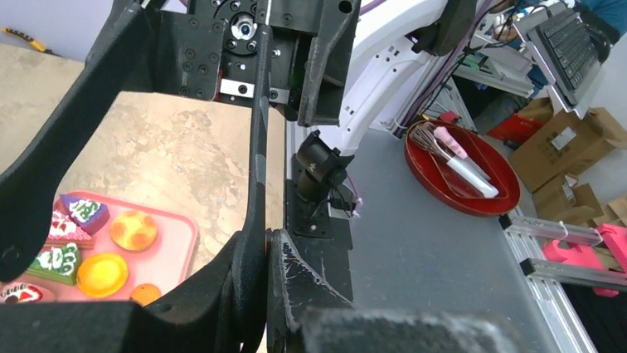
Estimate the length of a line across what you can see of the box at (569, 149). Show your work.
Actual size ≈ 38.0 cm
Endpoints: (552, 118), (582, 172)
Size in the image = √((582 − 552)² + (172 − 118)²) = 62 px
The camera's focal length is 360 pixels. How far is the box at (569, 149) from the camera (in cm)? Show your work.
Distance from the camera = focal length × actual size / size in the image = 360 × 38.0 / 62 = 220.6 cm
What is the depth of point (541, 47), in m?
0.570
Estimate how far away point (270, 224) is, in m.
0.638
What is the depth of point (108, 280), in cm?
46.9
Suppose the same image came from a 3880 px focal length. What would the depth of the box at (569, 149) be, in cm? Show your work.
Distance from the camera = focal length × actual size / size in the image = 3880 × 38.0 / 62 = 2378.1 cm
